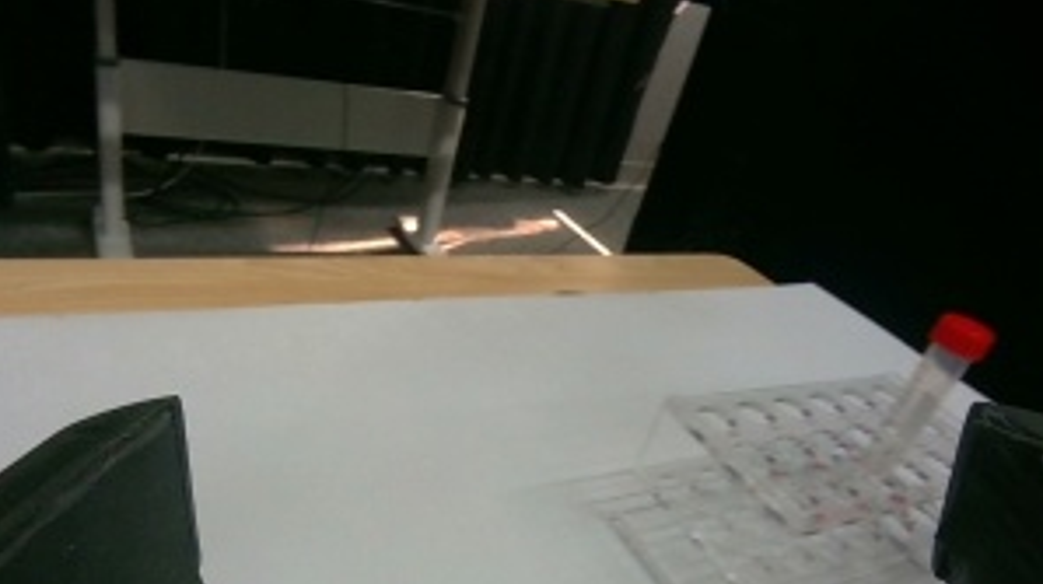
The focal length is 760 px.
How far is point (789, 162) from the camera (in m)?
1.350
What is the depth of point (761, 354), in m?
0.543
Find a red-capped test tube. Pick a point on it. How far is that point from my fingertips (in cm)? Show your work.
Where the fingertips would meet: at (558, 450), depth ≈ 11.4 cm
Red-capped test tube: at (964, 337), depth ≈ 31.0 cm
Forward = object depth - fingertip depth = 31.0 - 11.4 = 19.6 cm
Right of the fingertips ≈ 18.4 cm
Down from the fingertips ≈ -3.3 cm
Distance = √(forward² + right² + down²) = √(19.6² + 18.4² + (-3.3)²) = 27.1 cm
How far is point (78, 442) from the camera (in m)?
0.074
